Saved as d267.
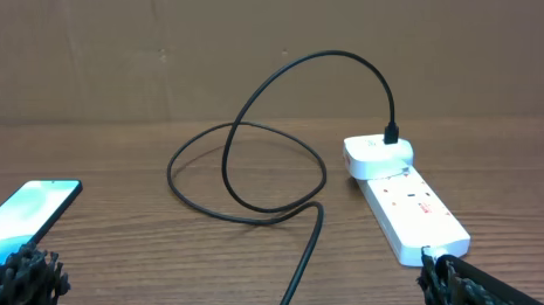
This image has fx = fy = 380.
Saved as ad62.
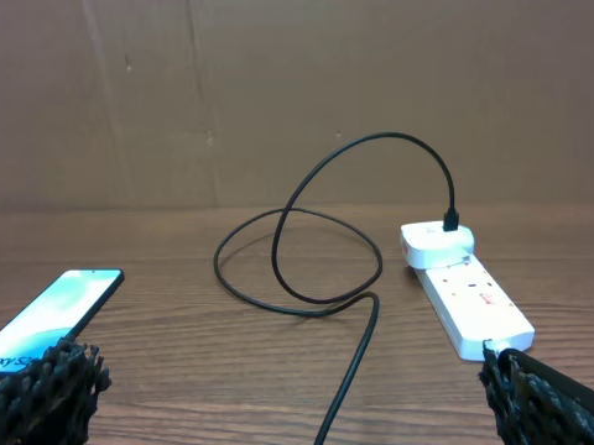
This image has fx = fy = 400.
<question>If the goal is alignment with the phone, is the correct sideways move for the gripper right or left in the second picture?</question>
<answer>left</answer>
